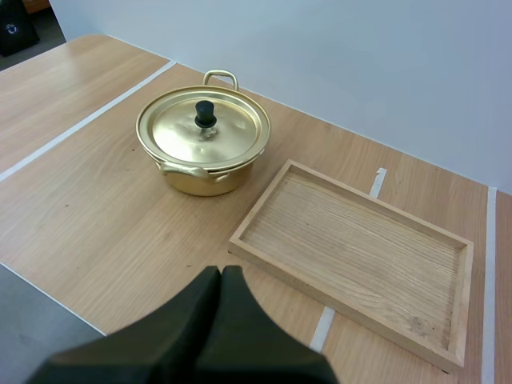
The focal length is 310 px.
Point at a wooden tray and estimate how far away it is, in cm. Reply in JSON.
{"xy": [352, 241], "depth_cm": 38.5}
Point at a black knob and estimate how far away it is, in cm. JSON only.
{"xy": [206, 112], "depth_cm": 37.7}
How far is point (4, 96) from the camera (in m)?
0.504
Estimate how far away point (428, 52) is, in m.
0.400
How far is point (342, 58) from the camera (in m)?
0.460
